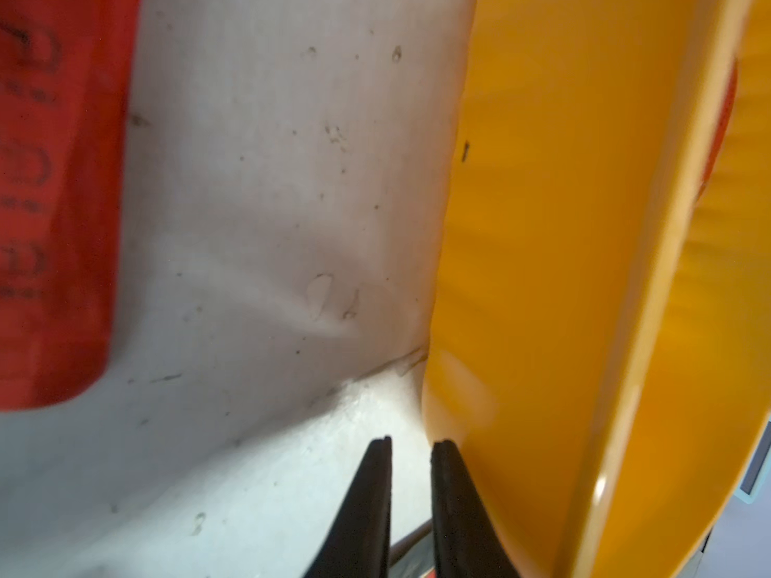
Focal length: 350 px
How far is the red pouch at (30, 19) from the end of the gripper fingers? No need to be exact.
approx. 11 centimetres

